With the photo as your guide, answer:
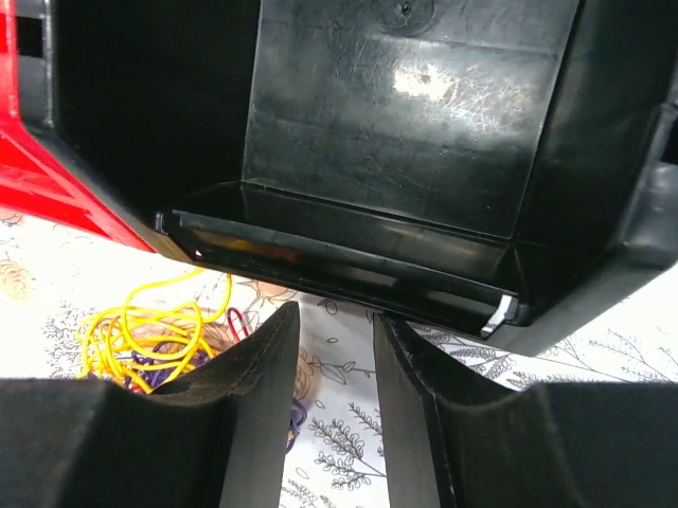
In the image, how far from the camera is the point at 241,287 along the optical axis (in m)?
0.170

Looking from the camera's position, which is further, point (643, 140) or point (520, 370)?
point (520, 370)

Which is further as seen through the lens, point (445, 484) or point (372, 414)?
point (372, 414)

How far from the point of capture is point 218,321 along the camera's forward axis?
17.6cm

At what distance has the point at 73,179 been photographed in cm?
10.0

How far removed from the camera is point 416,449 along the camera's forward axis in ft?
0.218

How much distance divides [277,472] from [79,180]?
0.084 metres

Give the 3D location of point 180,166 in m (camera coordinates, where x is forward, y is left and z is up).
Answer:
(0.121, 0.046, 0.027)

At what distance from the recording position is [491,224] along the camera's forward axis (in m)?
0.135

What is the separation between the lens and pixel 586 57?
0.106 meters

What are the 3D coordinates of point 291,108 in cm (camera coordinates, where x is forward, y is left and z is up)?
(14.4, 1.7, 5.2)

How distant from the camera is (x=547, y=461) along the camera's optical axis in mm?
32

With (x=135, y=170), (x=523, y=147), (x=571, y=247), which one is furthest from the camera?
(x=523, y=147)

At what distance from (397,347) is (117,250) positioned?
0.142m

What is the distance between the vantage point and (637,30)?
81 mm

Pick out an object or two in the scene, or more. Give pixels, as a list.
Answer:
- cables (138, 332)

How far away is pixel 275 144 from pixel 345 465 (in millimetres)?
133

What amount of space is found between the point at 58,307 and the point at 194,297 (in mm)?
79
